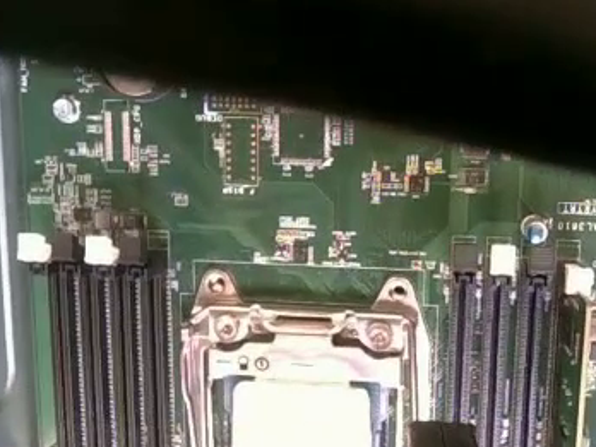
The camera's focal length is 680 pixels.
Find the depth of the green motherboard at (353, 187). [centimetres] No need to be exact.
20 cm
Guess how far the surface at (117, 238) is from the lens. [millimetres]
202 mm
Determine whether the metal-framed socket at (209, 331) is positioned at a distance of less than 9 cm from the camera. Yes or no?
no
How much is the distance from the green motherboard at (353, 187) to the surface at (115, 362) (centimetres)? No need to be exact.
9 cm
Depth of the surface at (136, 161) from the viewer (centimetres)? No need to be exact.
21 cm
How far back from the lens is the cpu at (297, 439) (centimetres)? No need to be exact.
21 cm
